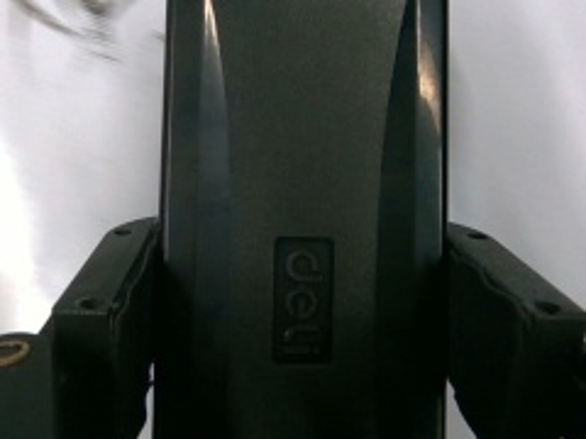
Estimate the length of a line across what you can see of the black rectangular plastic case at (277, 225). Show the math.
Physical size: about 4.2 cm
Edge pixels: (163, 223), (443, 229)
Size in pixels = sqrt((443 - 163)^2 + (229 - 223)^2) = 280 px
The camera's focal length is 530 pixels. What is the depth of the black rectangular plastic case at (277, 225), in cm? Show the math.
Depth = focal length * physical size / size in pixels = 530 * 4.2 / 280 = 8.0 cm
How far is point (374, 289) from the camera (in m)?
0.078
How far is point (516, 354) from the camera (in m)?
0.063
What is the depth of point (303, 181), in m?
0.080
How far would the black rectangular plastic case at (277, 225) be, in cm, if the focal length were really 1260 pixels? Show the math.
Depth = focal length * physical size / size in pixels = 1260 * 4.2 / 280 = 18.9 cm
